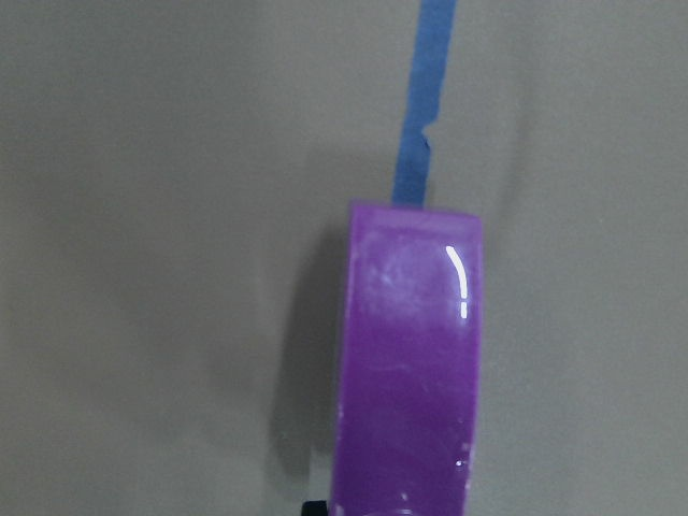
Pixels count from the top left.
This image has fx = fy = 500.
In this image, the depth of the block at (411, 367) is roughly 12 centimeters.
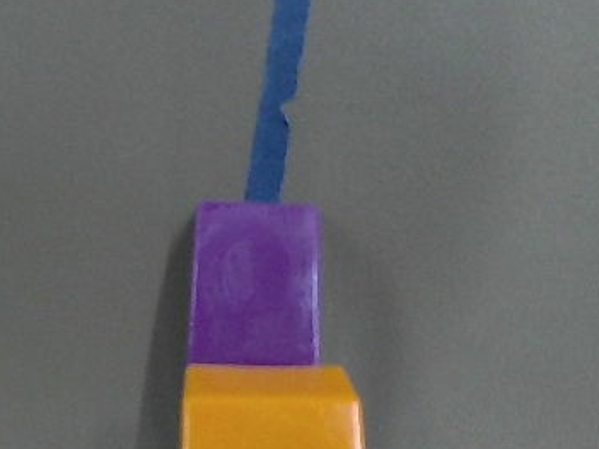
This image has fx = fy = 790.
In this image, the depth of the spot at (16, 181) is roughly 21 centimeters.
